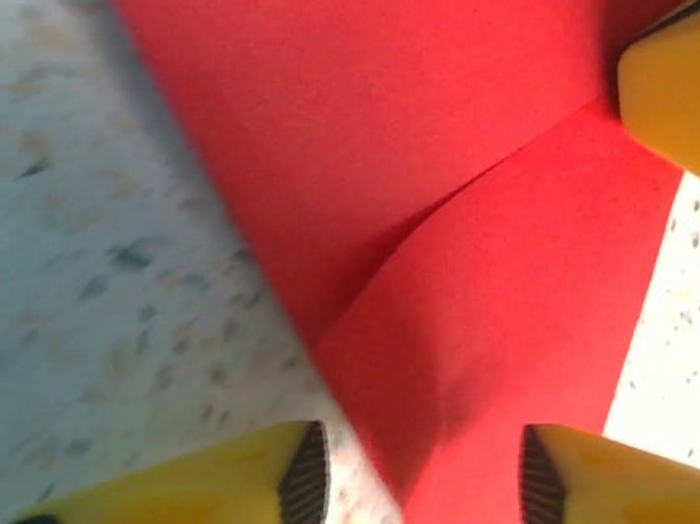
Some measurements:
### Find: distance between gripper tips and the red sheet at pixel [366, 16].
6.4 centimeters

